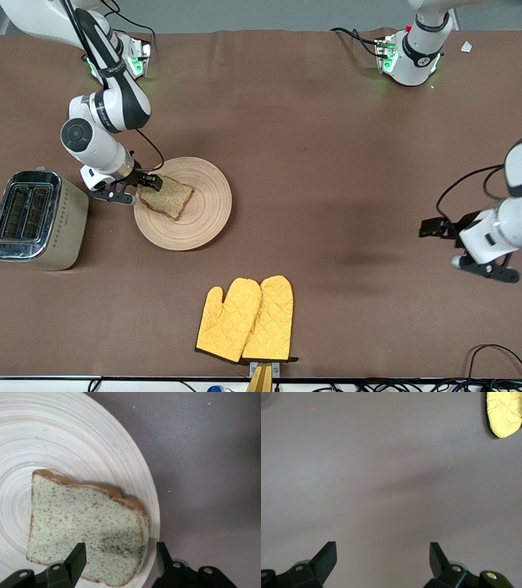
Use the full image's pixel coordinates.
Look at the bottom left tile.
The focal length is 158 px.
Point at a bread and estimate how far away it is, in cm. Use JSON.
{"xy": [81, 518], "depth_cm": 17.0}
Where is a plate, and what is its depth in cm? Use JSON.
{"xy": [61, 440], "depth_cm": 17.1}
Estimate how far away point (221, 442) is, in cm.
17.7
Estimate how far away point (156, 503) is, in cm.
16.2
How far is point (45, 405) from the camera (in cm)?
15.7
